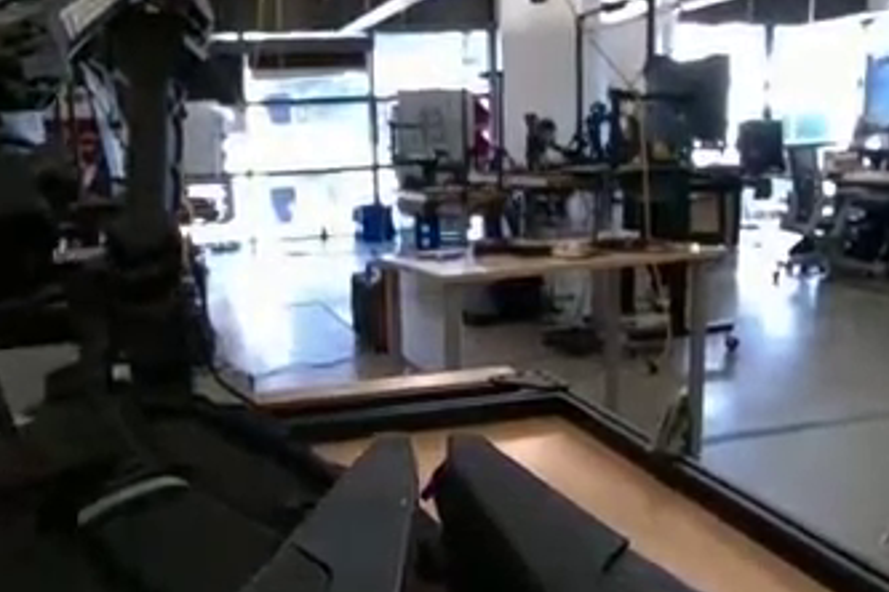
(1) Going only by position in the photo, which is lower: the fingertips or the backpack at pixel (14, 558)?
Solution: The backpack at pixel (14, 558) is lower in the photo.
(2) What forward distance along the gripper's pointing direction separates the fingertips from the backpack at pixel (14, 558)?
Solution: Around 23.2cm forward.
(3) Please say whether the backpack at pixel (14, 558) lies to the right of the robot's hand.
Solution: Nope.
